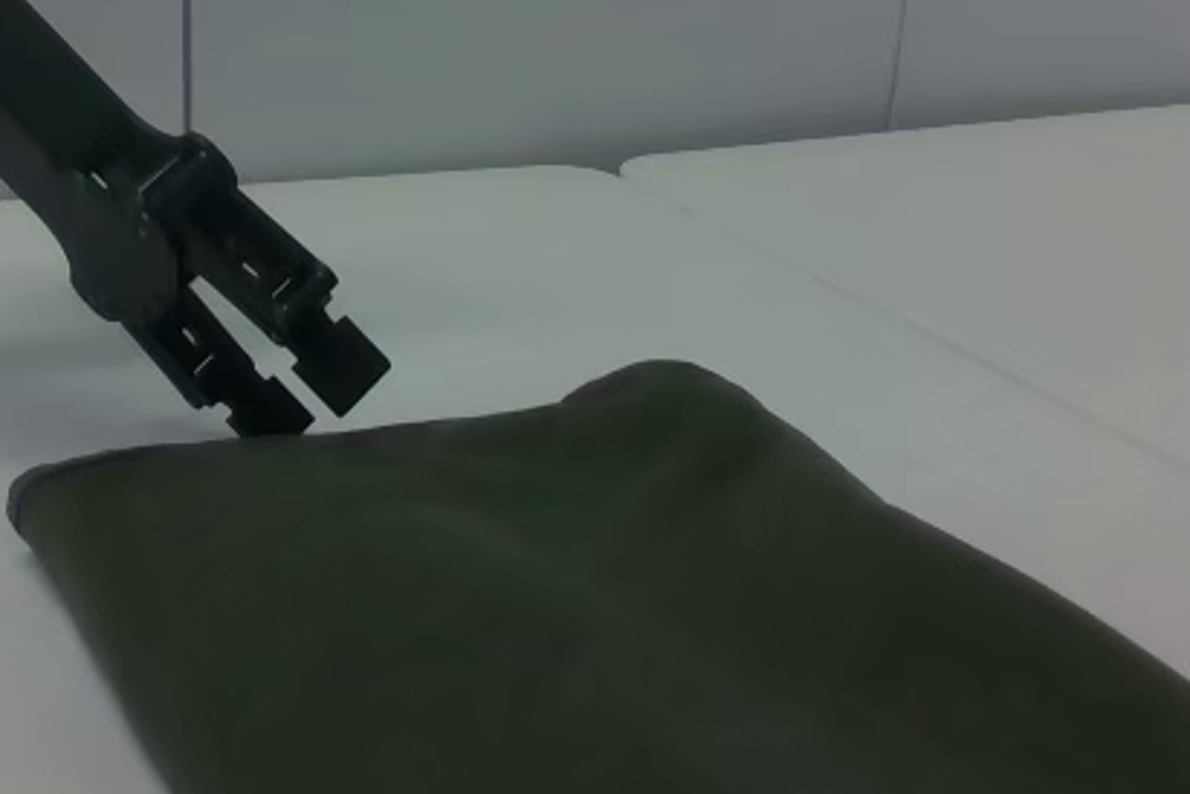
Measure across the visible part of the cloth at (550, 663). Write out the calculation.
Actual size ≈ 25.1 cm
Edge pixels: (99, 663), (1153, 663)
Size in pixels = 1153 − 99 = 1054 px
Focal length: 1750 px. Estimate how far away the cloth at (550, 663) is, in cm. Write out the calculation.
Depth = focal length × actual size ÷ size in pixels = 1750 × 25.1 ÷ 1054 = 41.7 cm
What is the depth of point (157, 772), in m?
0.380
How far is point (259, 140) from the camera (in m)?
0.821
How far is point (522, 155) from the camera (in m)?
0.874
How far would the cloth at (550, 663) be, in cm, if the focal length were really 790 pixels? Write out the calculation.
Depth = focal length × actual size ÷ size in pixels = 790 × 25.1 ÷ 1054 = 18.8 cm
